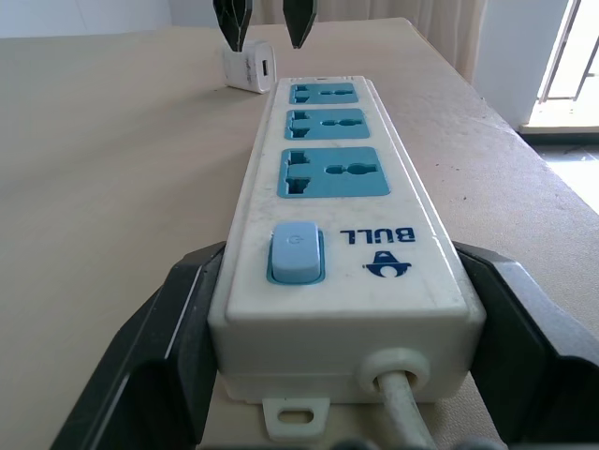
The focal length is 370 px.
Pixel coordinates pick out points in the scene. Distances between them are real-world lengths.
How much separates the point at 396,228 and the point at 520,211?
0.100 m

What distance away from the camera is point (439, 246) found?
3.45 inches

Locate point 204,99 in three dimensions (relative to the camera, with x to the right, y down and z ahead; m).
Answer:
(-0.077, -0.103, 0.298)

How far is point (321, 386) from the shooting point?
0.086 m

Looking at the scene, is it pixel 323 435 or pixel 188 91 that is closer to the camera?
pixel 323 435

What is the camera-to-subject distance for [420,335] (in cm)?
7.4

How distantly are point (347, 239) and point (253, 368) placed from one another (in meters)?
0.037

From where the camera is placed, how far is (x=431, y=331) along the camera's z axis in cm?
7.4

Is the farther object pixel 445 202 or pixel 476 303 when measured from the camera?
pixel 445 202

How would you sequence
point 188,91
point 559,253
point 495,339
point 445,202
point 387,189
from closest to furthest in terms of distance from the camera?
1. point 495,339
2. point 387,189
3. point 559,253
4. point 445,202
5. point 188,91

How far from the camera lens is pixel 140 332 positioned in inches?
2.54

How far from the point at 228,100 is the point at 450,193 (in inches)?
7.64

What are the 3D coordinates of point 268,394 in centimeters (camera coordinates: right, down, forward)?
(-0.8, 4.0, 8.9)

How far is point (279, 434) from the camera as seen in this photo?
8.8 centimetres

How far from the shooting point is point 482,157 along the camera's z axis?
0.204 meters

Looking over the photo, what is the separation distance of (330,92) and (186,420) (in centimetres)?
17.2

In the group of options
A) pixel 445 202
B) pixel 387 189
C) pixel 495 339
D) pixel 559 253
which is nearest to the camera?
pixel 495 339

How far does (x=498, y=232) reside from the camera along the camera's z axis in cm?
15.1

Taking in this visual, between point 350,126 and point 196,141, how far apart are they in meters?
0.113

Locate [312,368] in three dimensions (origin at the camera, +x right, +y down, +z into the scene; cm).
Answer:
(0.3, 3.1, 8.2)

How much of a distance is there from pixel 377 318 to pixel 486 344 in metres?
0.023

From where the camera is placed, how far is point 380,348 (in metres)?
0.077

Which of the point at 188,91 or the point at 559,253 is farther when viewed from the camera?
the point at 188,91
